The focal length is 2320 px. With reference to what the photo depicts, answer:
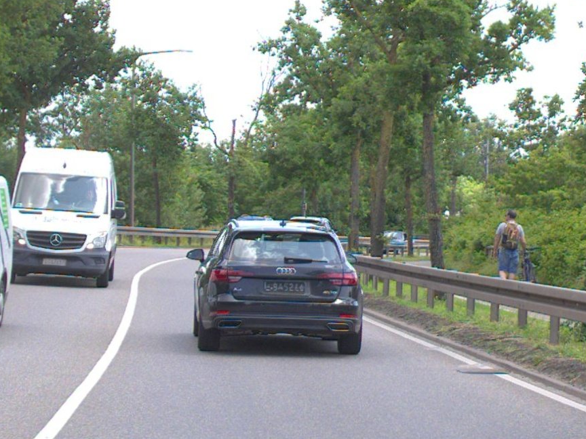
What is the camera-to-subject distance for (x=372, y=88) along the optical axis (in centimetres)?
6119

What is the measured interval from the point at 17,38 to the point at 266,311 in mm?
38237

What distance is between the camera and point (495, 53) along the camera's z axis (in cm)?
3839

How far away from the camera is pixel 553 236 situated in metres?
51.3

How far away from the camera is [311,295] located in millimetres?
23840

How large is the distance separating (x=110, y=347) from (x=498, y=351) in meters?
4.24

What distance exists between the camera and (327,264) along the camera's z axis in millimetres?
23870

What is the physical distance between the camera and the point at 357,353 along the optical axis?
24.8 meters

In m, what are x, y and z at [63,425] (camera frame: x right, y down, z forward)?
(-1.58, 1.41, 15.97)

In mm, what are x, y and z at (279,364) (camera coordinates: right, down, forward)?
(-134, 1424, 22987)

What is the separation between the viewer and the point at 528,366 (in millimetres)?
23094

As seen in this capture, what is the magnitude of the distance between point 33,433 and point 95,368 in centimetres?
590

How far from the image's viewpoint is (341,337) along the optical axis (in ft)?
80.5

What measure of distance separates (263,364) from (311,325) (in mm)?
1103

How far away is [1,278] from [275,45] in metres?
46.1

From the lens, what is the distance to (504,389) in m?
20.3

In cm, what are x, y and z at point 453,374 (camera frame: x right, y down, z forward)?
(151, 145, 2190)

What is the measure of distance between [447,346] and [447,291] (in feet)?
28.4
